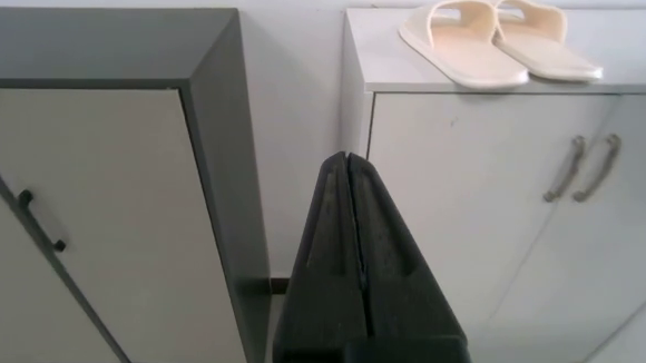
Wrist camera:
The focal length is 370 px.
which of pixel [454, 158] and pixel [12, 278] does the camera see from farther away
pixel [12, 278]
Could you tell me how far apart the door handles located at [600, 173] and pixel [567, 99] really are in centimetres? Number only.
8.6
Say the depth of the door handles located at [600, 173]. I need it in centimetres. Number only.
31.5
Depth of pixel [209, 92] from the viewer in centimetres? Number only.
33.0
